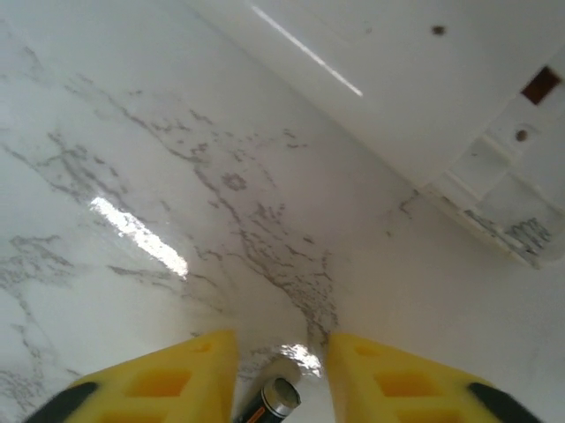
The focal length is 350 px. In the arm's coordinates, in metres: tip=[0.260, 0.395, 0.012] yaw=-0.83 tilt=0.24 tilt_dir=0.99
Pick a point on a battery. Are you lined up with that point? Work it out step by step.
Battery: at (277, 398)
Going straight down, the gripper lands at: (284, 347)
Error right in the picture ≈ -0.002 m
Error up in the picture ≈ -0.011 m
Picture right, in the arm's axes = (cos(yaw), sin(yaw)) = (cos(-0.83), sin(-0.83)) = (0.675, -0.738)
Picture up, in the arm's axes = (-sin(yaw), cos(yaw)) = (0.738, 0.675)
Move = error right × picture right + error up × picture up = -0.002 × (0.675, -0.738) + (-0.011) × (0.738, 0.675) = (-0.009, -0.006) m
New position = tip + move = (0.260, 0.395) + (-0.009, -0.006) = (0.251, 0.389) m
Length of the move = √((-0.009)² + (-0.006)²) = 0.011 m
Lined up (within 0.02 m)? 0.011 < 0.02, so yes
